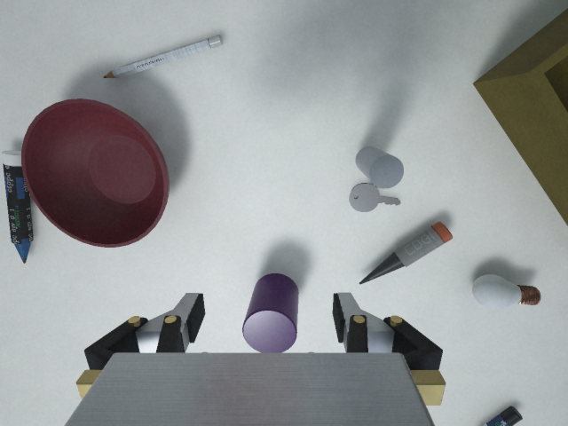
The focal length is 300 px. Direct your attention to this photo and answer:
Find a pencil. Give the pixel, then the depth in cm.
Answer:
(166, 57), 23.9 cm

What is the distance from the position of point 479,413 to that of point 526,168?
272mm

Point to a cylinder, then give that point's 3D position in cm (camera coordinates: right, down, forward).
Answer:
(272, 314), at (-0.9, 8.2, 24.4)

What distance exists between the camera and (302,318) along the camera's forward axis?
0.31 metres

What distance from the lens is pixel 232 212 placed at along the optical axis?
283 mm

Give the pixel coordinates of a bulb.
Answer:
[502,293]

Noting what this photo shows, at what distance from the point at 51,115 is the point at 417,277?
1.111ft

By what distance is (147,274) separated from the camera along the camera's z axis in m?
0.31

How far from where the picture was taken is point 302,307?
30.9 cm

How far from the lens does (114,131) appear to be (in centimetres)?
26.1

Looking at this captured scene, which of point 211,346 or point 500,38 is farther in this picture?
point 211,346

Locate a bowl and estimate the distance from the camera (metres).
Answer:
[95,172], 0.276 metres

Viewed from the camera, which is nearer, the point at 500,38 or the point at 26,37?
the point at 500,38

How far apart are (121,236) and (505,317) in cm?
36.9

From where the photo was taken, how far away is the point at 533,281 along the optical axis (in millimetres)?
283

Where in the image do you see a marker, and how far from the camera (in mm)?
(413, 250), 263 mm

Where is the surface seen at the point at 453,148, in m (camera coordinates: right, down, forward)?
(0.141, -0.054, 0.252)

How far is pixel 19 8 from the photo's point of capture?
243 mm

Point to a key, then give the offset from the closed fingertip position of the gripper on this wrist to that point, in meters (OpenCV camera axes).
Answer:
(368, 198), offset (0.082, -0.057, 0.119)

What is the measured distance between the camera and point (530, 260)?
10.88 inches

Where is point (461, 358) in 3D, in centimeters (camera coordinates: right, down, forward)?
(18.4, 15.1, 31.4)

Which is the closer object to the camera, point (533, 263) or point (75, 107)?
point (75, 107)

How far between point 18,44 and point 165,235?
19.8 centimetres
